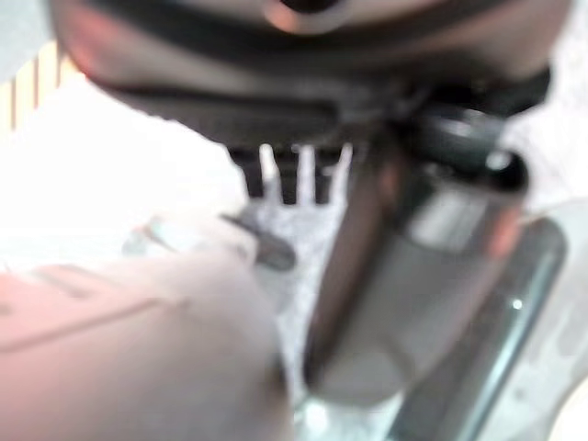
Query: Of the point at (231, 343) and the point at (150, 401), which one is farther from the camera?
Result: point at (231, 343)
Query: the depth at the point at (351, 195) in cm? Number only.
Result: 6.5
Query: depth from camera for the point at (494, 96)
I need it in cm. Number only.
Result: 4.6
